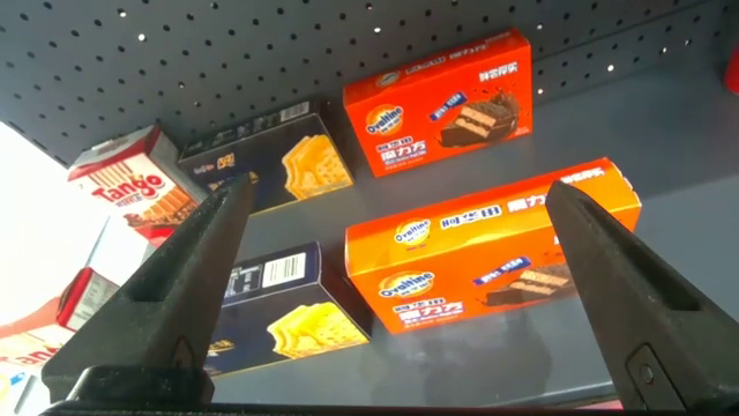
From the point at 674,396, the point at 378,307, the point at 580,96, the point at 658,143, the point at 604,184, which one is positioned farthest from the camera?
the point at 580,96

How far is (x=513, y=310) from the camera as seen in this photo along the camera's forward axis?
29.6 centimetres

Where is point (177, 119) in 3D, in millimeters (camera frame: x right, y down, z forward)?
(-205, -99, 399)

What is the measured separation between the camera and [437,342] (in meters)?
0.30

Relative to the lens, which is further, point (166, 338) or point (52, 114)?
point (52, 114)

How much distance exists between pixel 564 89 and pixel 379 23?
22.0cm

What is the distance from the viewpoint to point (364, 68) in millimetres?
383

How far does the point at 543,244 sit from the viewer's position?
232mm

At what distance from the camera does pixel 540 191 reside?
0.23 metres

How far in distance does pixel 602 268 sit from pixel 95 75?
44.0cm

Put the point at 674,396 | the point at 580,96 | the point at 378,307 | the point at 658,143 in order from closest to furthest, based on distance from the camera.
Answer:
the point at 674,396
the point at 378,307
the point at 658,143
the point at 580,96

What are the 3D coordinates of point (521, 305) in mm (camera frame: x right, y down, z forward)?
(117, 72, 295)

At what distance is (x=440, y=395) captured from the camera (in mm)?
274

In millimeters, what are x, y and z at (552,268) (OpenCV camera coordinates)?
(122, 37, 253)

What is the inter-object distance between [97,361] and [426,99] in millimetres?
346

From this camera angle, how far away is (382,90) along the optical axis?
360 millimetres

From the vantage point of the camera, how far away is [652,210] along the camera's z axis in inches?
12.17

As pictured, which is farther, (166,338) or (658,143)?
(658,143)

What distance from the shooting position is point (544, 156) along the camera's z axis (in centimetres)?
37.9

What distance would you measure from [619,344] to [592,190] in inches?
6.35

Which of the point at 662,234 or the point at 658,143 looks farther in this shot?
the point at 658,143

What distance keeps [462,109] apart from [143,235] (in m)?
0.40
